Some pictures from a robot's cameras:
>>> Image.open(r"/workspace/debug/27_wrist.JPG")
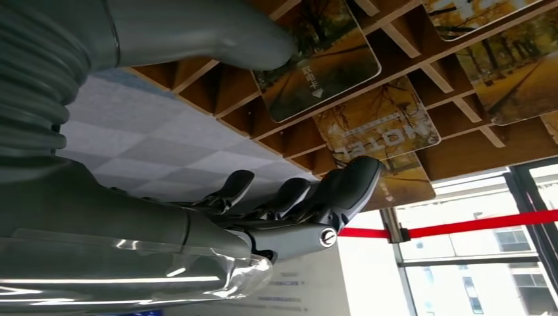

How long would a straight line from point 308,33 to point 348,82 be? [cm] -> 2.6
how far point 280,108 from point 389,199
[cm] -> 10.4
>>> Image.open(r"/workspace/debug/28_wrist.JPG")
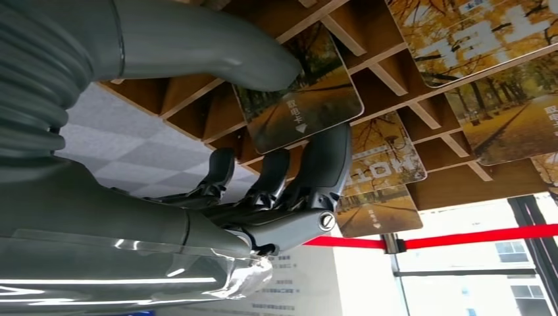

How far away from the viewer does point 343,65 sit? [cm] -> 10.3
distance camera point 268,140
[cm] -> 12.1
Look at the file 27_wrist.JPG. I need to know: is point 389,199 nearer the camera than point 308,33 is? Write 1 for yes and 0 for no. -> 0
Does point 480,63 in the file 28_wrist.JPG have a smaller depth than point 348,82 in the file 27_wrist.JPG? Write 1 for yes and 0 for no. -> 1
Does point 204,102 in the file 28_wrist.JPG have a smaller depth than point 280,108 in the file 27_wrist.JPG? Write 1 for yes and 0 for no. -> 0
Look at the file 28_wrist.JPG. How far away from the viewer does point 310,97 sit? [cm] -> 11.1
